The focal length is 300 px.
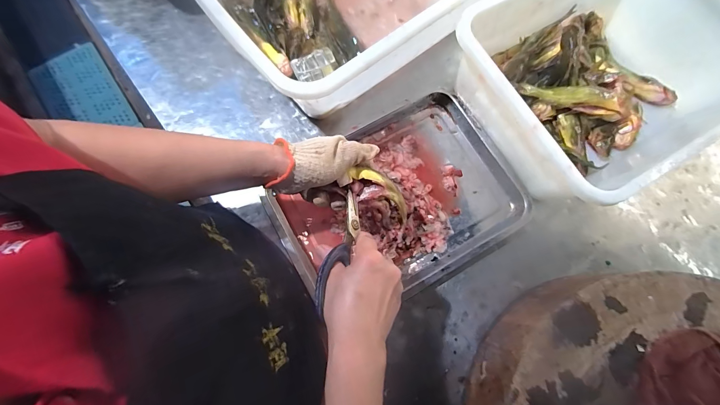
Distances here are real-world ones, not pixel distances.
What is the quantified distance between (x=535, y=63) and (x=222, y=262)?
1.714ft

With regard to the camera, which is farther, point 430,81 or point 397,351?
point 430,81

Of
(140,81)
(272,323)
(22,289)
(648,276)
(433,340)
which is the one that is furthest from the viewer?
(140,81)

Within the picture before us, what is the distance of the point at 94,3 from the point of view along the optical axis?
52.8 centimetres

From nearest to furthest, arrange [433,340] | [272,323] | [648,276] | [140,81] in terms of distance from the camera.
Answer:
1. [272,323]
2. [648,276]
3. [433,340]
4. [140,81]

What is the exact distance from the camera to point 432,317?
1.409ft

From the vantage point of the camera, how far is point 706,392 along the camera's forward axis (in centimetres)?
30.2

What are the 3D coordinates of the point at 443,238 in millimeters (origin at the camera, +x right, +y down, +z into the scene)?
(123, 53, 448)

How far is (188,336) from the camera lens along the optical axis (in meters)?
0.17

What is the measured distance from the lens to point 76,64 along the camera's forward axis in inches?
51.56

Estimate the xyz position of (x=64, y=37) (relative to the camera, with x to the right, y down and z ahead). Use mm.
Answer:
(-1376, -768, 1419)

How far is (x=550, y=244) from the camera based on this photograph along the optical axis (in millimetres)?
456

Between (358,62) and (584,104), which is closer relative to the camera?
(358,62)

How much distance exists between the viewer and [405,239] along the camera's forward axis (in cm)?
44.3

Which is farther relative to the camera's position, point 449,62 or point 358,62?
point 449,62

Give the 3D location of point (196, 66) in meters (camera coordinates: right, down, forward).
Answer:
(-0.273, -0.228, 0.510)

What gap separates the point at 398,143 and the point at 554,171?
0.710ft

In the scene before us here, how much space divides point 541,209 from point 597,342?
0.20 m

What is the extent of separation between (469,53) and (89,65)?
1661 millimetres

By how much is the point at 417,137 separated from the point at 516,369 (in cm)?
33.4

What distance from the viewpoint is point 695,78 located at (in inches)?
18.52

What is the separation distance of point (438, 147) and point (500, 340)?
286 millimetres

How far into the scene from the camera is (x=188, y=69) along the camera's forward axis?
508mm
